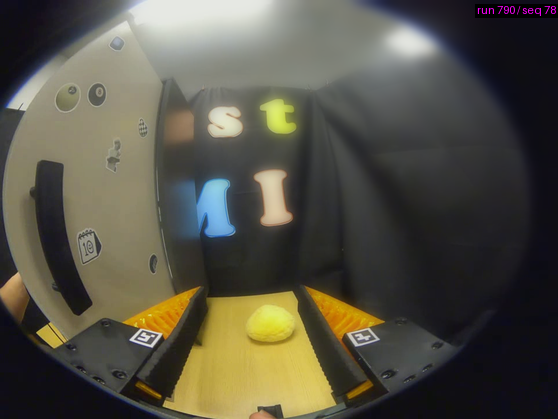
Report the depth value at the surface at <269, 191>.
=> 0.864m
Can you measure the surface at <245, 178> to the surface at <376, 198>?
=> 0.586m
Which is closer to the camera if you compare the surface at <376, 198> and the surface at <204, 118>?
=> the surface at <376, 198>
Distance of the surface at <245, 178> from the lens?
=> 0.843m
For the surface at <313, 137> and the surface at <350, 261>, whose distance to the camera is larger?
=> the surface at <313, 137>
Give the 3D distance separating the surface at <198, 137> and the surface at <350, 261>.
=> 0.975m
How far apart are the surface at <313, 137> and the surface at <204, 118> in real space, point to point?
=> 0.582m
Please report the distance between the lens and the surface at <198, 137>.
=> 0.791m
